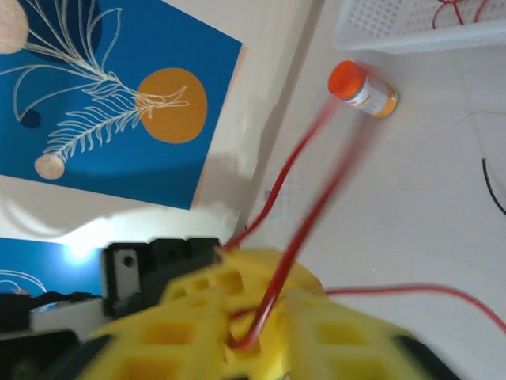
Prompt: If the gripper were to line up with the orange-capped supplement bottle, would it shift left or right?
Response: Right

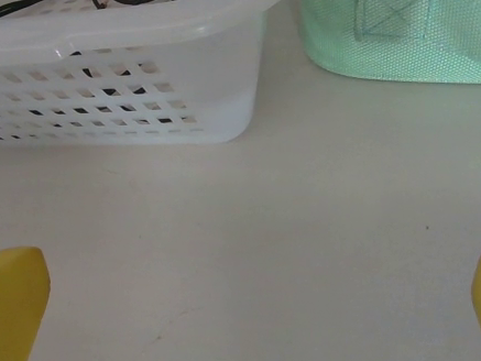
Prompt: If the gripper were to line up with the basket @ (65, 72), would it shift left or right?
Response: Left

